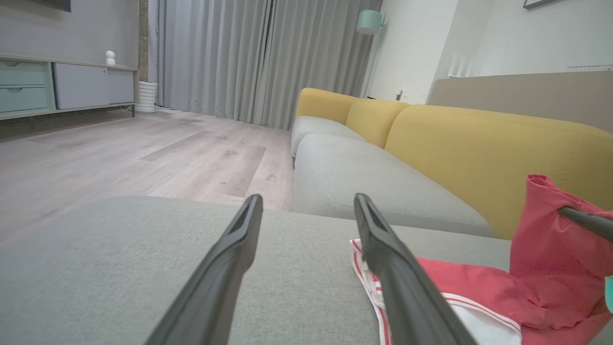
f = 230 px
depth of the lamp located at (370, 21)
Roughly is fine. I'd estimate 2.8m.
depth of pixel (102, 89)
Roughly is fine. I'd estimate 1.9m.
depth of pixel (271, 28)
Roughly is fine. I'd estimate 3.2m.
depth of the sofa located at (479, 153)
Roughly is fine. I'd estimate 0.9m.
depth of pixel (381, 74)
Roughly is fine. I'd estimate 2.8m.
depth of pixel (414, 97)
Roughly is fine. I'd estimate 2.0m.
Which is farther out, pixel (77, 283) or pixel (178, 78)? That would be pixel (178, 78).
Say the depth of pixel (78, 143). Roughly is fine. 1.5m from the camera.
